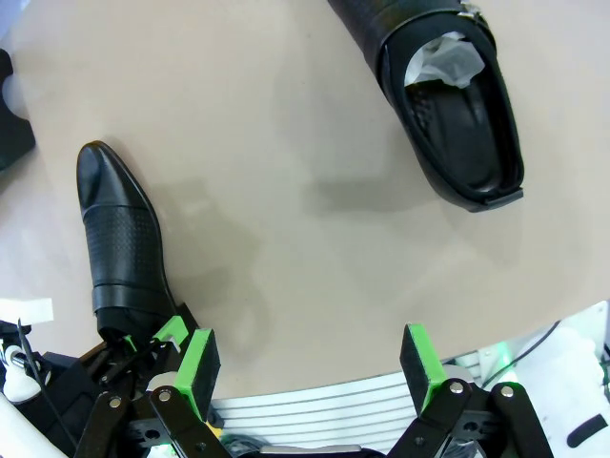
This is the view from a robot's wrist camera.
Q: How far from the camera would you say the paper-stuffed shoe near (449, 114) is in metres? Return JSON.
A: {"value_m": 0.19}
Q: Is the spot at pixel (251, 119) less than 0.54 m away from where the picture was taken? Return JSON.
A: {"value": true}
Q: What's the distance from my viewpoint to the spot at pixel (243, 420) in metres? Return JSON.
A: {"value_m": 0.63}
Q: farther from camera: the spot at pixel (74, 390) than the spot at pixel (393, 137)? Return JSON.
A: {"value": false}
